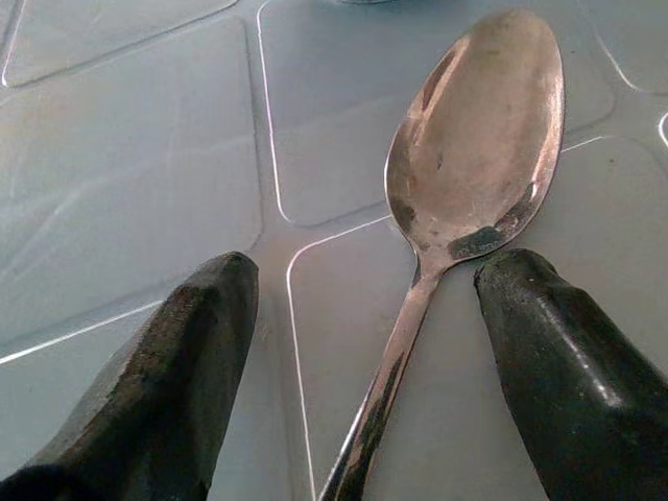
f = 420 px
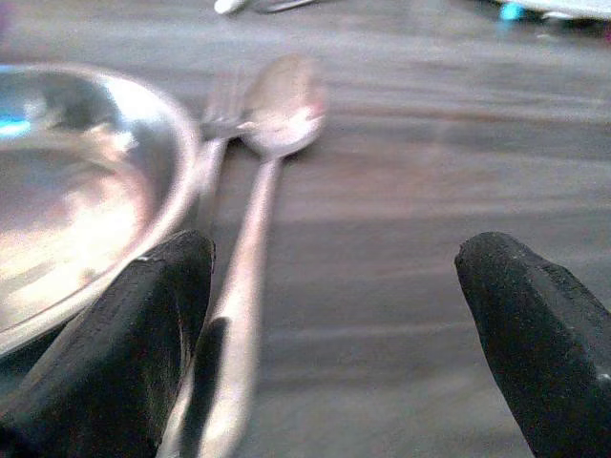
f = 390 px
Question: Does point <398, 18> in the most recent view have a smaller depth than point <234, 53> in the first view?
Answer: No.

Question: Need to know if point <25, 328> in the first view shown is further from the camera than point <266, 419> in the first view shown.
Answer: Yes.

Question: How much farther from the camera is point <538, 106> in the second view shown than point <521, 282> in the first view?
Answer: 165 millimetres.

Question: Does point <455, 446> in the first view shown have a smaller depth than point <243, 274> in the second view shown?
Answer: Yes.

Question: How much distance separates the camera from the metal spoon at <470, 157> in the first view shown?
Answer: Approximately 110 millimetres.

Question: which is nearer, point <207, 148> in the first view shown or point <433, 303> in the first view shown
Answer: Point <433, 303> in the first view shown.

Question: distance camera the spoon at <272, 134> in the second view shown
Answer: Approximately 177 millimetres.

